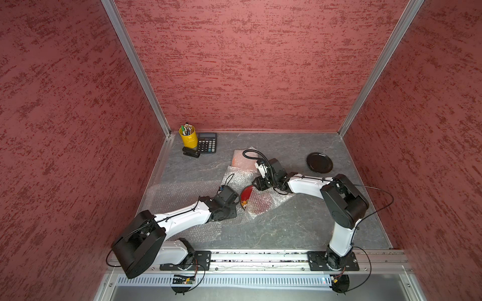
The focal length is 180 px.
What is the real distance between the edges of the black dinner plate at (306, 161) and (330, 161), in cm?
14.0
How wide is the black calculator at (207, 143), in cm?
11.7
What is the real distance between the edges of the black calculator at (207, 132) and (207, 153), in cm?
14.9
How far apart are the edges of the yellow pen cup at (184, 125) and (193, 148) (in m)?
0.184
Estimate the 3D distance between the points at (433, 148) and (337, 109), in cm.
53.8
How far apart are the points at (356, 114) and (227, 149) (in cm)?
82.7
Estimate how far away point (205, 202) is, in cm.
62.4
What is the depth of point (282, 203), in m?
0.900
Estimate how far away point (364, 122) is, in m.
1.041
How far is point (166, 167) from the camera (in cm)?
105.5
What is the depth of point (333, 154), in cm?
112.8
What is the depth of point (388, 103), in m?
0.864
